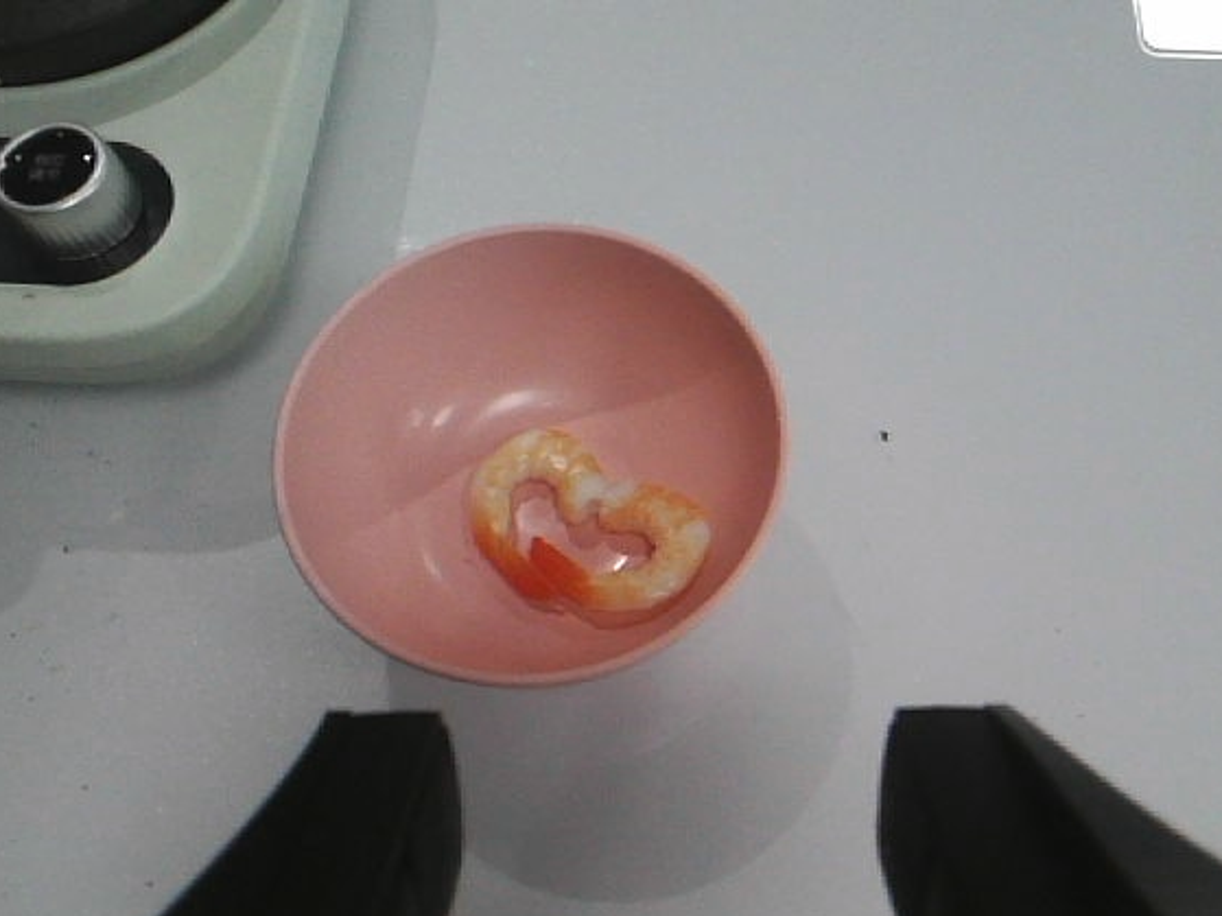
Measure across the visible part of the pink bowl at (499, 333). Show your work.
Real size ≈ 13.2 cm
Opposite edges: (276, 454), (783, 454)
Apparent size = 783 - 276 = 507 px
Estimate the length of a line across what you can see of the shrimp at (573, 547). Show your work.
Real size ≈ 4.2 cm
Opposite edges: (545, 602), (609, 480)
Apparent size = √((609 - 545)² + (602 - 480)²) = 138 px
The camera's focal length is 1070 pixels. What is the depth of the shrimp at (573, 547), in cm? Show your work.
Depth = focal length · real size / apparent size = 1070 · 4.2 / 138 = 32.6 cm
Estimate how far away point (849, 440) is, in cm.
34.4
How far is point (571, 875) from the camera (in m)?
0.293
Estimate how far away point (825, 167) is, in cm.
38.9
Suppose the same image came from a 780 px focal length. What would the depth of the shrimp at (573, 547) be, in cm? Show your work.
Depth = focal length · real size / apparent size = 780 · 4.2 / 138 = 23.7 cm
